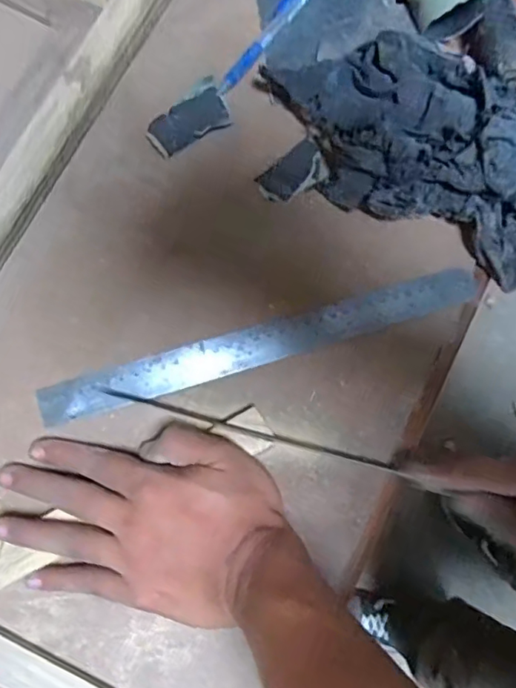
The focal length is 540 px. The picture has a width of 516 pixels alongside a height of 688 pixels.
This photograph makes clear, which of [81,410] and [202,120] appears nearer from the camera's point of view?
[81,410]

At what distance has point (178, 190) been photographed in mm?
406

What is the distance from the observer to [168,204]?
0.402 m

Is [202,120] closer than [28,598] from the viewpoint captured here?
No

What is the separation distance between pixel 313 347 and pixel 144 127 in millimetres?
210

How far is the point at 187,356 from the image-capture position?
0.382 meters

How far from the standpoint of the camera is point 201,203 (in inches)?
16.00

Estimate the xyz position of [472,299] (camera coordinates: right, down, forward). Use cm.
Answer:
(16.1, -3.4, 40.4)

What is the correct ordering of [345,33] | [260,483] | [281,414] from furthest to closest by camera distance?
[345,33], [281,414], [260,483]

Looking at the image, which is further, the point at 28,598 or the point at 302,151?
the point at 302,151

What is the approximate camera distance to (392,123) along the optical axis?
383mm

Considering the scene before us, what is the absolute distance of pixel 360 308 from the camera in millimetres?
398

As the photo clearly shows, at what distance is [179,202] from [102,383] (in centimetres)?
14.5

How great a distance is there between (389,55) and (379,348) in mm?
215

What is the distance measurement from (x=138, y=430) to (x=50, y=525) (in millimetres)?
80

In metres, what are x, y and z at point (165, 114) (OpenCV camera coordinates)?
(-0.070, -0.174, 0.407)

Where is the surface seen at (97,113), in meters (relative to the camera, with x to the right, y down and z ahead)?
(-0.118, -0.170, 0.395)

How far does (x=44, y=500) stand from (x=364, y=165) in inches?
12.51

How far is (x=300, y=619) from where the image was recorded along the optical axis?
0.258m

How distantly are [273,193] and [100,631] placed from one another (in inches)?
12.86

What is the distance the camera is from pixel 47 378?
375mm

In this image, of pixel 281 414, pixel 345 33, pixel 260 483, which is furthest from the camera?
pixel 345 33

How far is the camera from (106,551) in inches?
13.03
